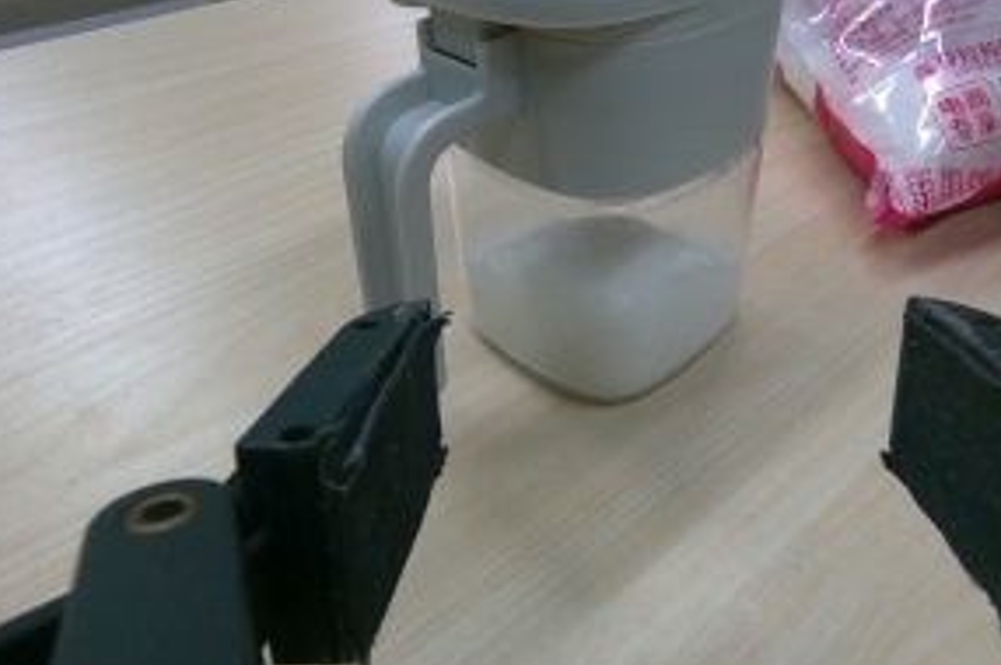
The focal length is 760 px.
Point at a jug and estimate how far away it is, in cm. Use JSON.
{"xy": [589, 82], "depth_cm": 15.3}
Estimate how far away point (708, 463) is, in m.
0.199
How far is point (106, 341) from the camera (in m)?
0.232
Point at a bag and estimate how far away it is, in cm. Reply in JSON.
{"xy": [957, 64], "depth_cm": 27.9}
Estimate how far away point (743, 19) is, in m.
0.161
